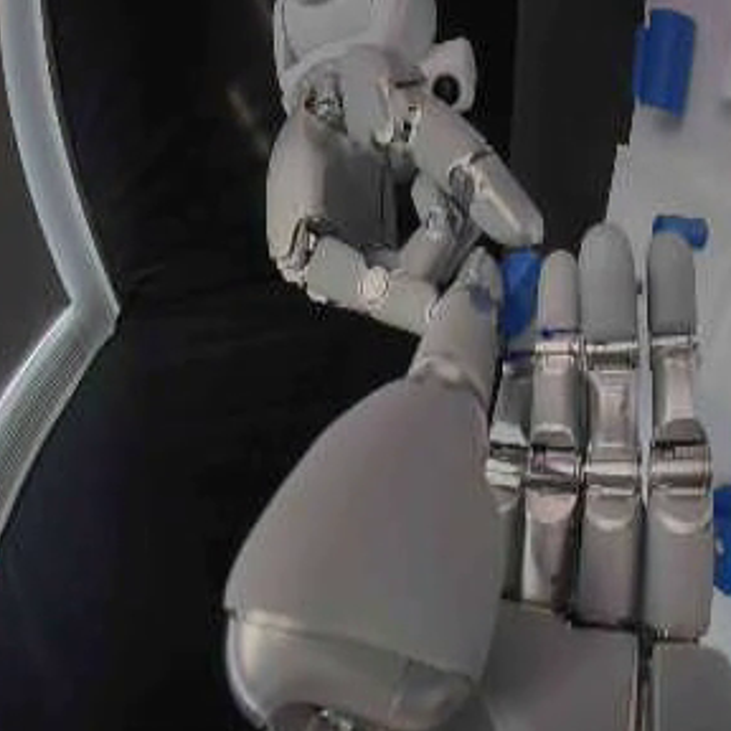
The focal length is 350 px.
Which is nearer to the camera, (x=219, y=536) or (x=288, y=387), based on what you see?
(x=219, y=536)

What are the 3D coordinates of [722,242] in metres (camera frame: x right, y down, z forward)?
(0.203, -0.065, 0.127)

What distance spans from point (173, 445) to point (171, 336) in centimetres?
54.1

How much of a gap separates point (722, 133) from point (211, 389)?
120.1 centimetres

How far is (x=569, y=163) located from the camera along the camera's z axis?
0.37 metres

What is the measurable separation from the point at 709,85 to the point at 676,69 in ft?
0.08

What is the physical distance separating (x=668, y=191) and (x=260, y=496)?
0.84 m

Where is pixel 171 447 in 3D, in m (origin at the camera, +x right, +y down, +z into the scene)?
(-0.573, 0.177, 0.947)

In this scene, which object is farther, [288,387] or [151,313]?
[151,313]

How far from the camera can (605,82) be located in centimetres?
25.6

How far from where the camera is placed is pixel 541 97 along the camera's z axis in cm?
43.1

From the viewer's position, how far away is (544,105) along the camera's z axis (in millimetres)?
428

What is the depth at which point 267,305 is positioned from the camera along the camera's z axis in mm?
1358

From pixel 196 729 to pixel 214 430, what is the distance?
24.28 inches

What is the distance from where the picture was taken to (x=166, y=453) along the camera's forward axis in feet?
3.07

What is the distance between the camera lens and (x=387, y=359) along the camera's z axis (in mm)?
1033

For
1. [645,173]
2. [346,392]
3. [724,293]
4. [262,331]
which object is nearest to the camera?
[724,293]

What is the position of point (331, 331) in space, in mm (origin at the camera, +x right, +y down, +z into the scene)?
(-115, -91, 1172)

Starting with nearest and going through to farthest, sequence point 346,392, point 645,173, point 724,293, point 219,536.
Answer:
point 724,293
point 645,173
point 219,536
point 346,392

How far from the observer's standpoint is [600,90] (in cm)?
26.8

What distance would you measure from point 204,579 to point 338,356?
62.2cm

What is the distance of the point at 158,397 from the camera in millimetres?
1112

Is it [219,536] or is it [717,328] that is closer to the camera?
[717,328]
